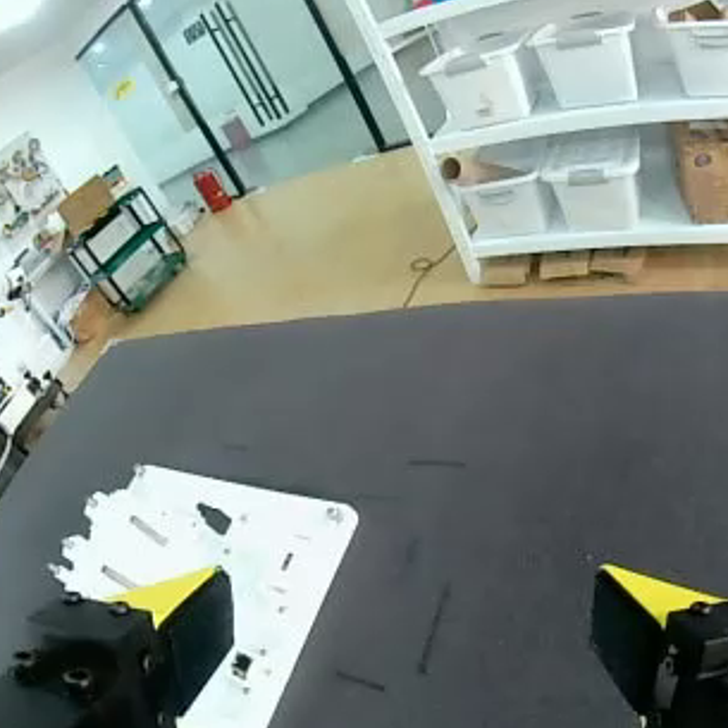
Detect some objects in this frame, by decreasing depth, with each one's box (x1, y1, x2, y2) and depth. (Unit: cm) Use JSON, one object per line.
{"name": "red fire extinguisher", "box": [193, 169, 232, 212], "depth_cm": 316.0}
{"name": "cardboard box", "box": [69, 289, 122, 344], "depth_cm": 290.9}
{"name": "cardboard box", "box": [57, 177, 115, 241], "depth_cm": 251.9}
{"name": "cardboard box", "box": [480, 255, 535, 286], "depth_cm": 160.0}
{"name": "cardboard box", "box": [539, 251, 590, 282], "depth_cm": 150.7}
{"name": "cardboard box", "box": [590, 248, 647, 279], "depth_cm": 144.8}
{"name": "white plastic bin", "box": [456, 141, 551, 239], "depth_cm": 141.7}
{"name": "white plastic bin", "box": [542, 129, 640, 232], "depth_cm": 125.1}
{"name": "white plastic bin", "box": [420, 31, 532, 129], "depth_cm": 114.1}
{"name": "white plastic bin", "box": [530, 12, 637, 107], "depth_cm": 100.9}

